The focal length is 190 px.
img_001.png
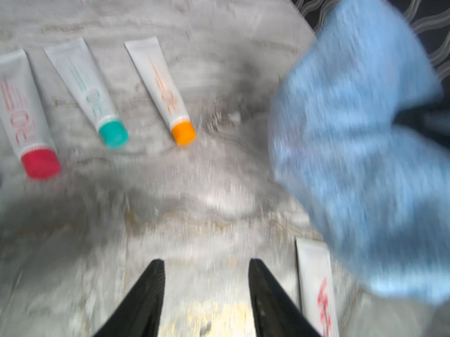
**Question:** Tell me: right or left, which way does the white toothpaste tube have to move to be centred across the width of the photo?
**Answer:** right

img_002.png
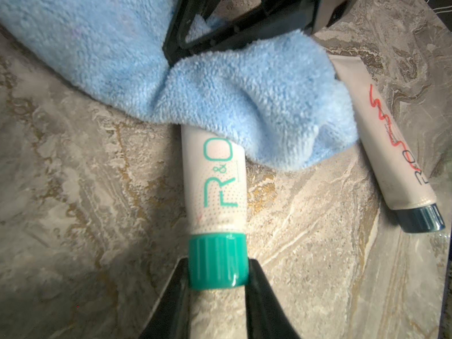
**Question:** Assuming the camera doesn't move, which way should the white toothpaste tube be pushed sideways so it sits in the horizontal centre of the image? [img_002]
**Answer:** left

